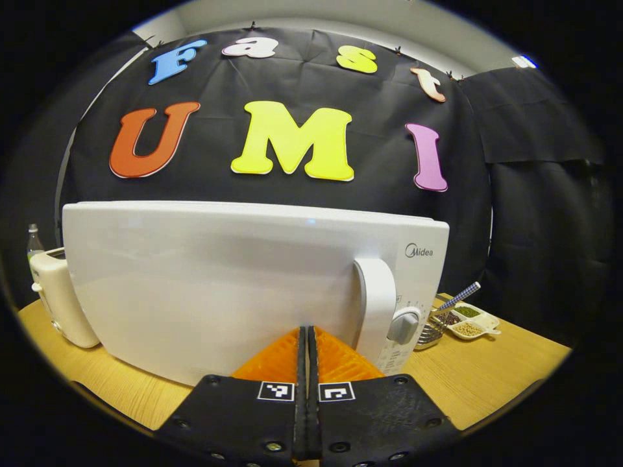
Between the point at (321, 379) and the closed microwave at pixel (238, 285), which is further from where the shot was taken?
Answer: the closed microwave at pixel (238, 285)
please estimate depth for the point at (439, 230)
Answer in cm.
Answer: 14.5 cm
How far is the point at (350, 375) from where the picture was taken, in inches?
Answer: 3.0 in
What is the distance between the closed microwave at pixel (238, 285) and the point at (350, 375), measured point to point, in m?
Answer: 0.094 m
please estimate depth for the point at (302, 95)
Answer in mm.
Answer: 539 mm
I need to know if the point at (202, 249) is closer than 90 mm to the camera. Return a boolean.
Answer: false
